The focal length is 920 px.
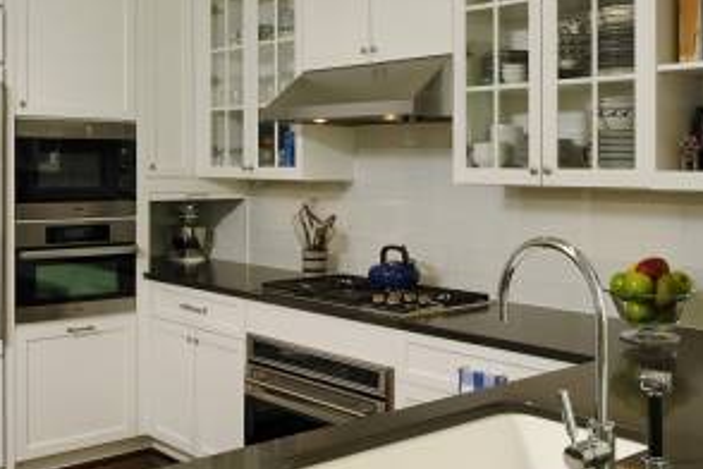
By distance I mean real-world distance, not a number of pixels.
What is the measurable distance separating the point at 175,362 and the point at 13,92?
53.6 inches

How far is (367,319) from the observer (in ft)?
10.3

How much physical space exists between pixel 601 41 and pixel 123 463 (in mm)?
2965

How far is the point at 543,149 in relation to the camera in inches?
114

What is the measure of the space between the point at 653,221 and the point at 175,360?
2244mm

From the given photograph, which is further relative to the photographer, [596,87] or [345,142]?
[345,142]

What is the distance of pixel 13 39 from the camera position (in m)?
3.92

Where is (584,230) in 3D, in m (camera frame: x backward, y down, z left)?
(-3.15, -0.01, -0.81)

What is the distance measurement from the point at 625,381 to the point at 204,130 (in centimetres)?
284

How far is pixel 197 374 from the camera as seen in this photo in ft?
13.3

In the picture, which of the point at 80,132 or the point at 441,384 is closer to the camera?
the point at 441,384

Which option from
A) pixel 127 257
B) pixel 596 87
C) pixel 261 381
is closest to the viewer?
pixel 596 87

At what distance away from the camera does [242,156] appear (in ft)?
14.0

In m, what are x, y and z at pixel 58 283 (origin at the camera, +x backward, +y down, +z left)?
(-4.11, 0.21, 1.28)

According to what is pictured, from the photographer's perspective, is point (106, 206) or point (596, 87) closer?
point (596, 87)

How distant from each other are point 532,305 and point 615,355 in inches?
31.7

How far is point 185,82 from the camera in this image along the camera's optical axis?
4508mm

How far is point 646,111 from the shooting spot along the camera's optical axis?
8.50ft

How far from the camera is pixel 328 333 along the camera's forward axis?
10.9 ft

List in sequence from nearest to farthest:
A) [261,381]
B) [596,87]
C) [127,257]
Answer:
[596,87], [261,381], [127,257]

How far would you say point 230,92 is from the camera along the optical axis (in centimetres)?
434

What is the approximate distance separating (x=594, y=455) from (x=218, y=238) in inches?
146

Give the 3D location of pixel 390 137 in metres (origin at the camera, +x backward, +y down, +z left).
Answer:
(-3.93, -0.42, -0.17)
